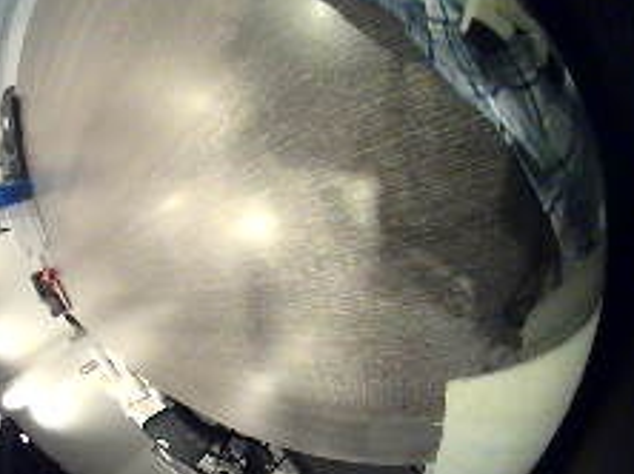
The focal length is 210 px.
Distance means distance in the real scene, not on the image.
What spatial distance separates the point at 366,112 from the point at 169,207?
12.4 cm

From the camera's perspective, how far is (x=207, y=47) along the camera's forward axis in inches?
2.95

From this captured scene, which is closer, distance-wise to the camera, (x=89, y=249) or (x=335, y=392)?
(x=335, y=392)

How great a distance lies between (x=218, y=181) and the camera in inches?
3.98

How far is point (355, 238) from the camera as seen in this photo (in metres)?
0.096

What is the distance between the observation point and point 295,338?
12.5 centimetres

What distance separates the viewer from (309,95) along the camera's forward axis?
7.9 cm

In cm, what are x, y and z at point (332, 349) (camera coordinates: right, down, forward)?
(1.3, 6.4, 12.0)

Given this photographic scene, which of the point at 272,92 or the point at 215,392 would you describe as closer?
the point at 272,92

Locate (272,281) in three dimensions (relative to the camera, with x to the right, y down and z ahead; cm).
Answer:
(-2.3, 2.4, 11.4)

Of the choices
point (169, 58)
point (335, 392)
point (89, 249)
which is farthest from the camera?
point (89, 249)

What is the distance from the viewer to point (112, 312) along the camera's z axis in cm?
22.4

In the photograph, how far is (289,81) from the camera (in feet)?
0.256

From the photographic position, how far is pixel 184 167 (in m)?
0.103

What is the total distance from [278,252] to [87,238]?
0.290 meters

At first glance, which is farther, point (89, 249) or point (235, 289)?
point (89, 249)

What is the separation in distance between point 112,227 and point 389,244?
0.759 ft

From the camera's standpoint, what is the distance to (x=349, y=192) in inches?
3.56

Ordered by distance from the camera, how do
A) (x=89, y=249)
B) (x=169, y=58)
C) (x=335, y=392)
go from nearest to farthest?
(x=169, y=58) → (x=335, y=392) → (x=89, y=249)

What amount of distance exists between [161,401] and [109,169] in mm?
1332

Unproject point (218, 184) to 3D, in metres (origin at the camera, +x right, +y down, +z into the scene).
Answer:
(-0.050, -0.029, 0.102)

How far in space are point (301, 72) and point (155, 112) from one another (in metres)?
0.093

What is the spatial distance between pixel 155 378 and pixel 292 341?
1.117 feet
